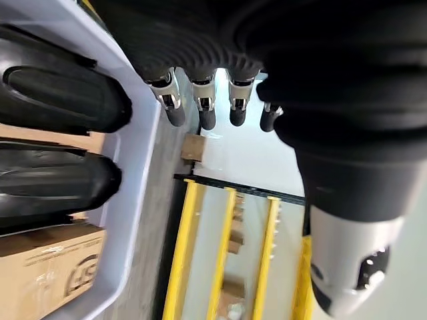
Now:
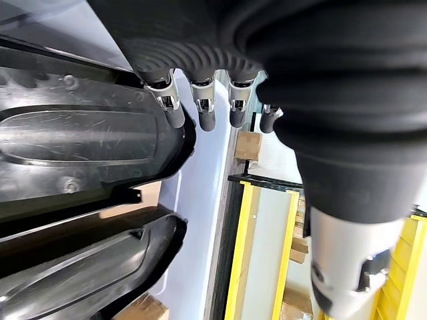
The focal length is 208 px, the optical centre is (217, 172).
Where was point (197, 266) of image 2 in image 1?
[120, 249]
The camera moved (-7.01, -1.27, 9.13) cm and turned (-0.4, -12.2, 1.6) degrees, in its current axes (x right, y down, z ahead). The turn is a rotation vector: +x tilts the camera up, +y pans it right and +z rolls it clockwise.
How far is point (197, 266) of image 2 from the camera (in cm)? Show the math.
Same point in image 1: (120, 249)
Lens distortion: small
Without the rotation = (120, 249) rotated by (0.4, 12.2, -1.6) degrees = (172, 244)
Disparity in x = 172 - 197 = -25 px
Pixels from centre = 172 - 217 = -45 px
Depth = (focal length · move right - pixels from centre · move ahead) / disparity = (208 · (-7.01) - (-45) · 9.13) / (-25) = (-1458.08 - (-410.85)) / (-25) = -1047.23 / (-25) = 41.9 cm
